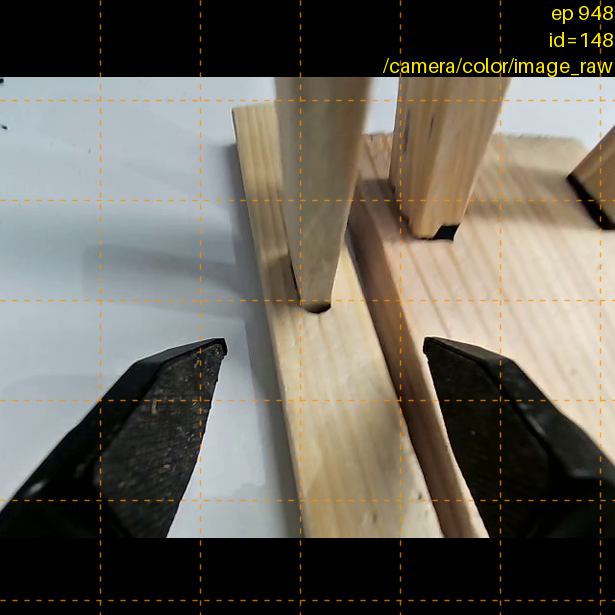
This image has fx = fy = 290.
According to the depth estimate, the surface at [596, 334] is 11.1 centimetres from the camera.
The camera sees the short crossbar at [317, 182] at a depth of 6.4 centimetres.
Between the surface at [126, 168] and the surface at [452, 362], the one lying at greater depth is the surface at [126, 168].
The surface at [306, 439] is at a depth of 9.4 centimetres.
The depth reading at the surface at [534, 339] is 10.8 centimetres.
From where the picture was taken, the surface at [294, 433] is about 9.4 centimetres away.
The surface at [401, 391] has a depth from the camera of 11.0 centimetres.
